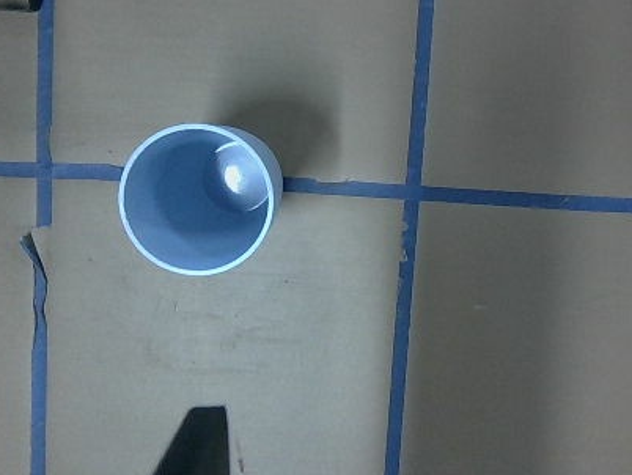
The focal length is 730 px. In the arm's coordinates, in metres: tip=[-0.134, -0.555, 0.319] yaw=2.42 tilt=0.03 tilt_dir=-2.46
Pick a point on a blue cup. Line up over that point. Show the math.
Blue cup: pixel (202, 202)
Where the gripper would land: (404, 212)
Offset right in the picture ≈ -0.133 m
Offset up in the picture ≈ 0.010 m
Picture right, in the arm's axes = (cos(yaw), sin(yaw)) = (cos(2.42), sin(2.42)) = (-0.751, 0.661)
Picture up, in the arm's axes = (-sin(yaw), cos(yaw)) = (-0.661, -0.751)
Move = offset right * picture right + offset up * picture up = -0.133 * (-0.751, 0.661) + 0.010 * (-0.661, -0.751) = (0.093, -0.095) m
New position = tip + move = (-0.134, -0.555) + (0.093, -0.095) = (-0.041, -0.650) m
Distance to move = sqrt(0.093^2 + (-0.095)^2) = 0.133 m
Lined up to begin with (within 0.02 m)? 0.133 >= 0.02, so no
